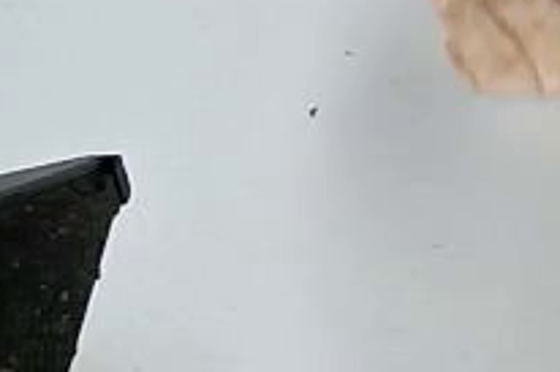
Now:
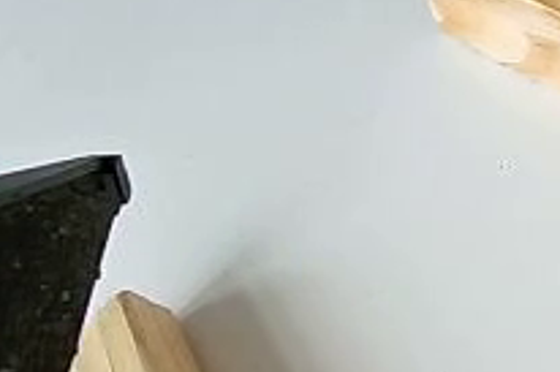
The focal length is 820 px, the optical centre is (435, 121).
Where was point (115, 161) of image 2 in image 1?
on the gripper
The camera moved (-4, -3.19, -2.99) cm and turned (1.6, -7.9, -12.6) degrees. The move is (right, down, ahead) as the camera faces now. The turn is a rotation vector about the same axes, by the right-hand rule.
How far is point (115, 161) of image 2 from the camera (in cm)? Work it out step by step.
Same point in image 1: it moves with the camera, so can't triangulate
Estimated depth ≈ 9.6 cm
